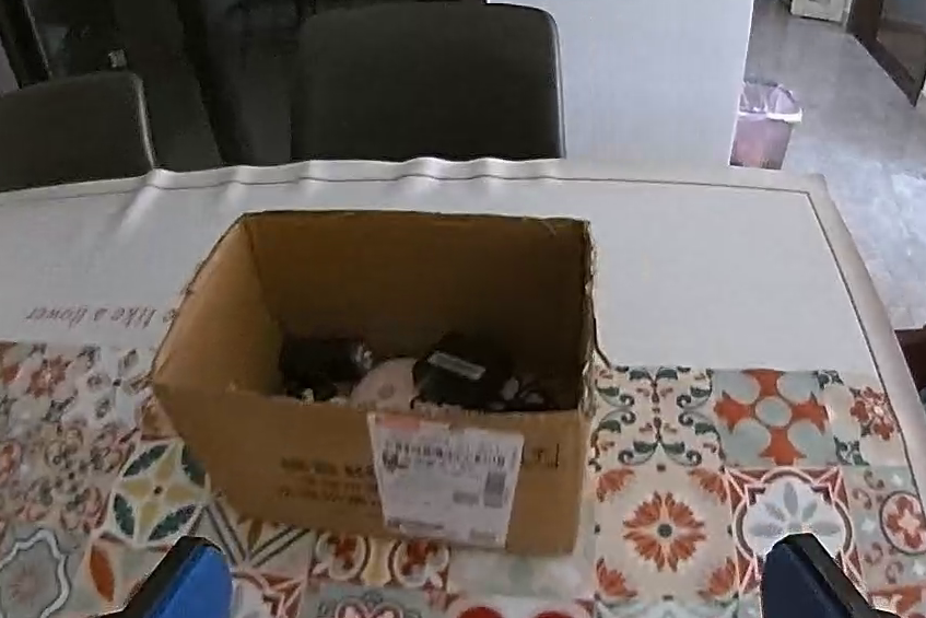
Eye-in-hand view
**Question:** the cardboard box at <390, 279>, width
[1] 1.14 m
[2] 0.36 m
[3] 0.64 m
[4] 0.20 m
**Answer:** 4

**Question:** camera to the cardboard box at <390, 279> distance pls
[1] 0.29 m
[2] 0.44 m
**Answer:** 2

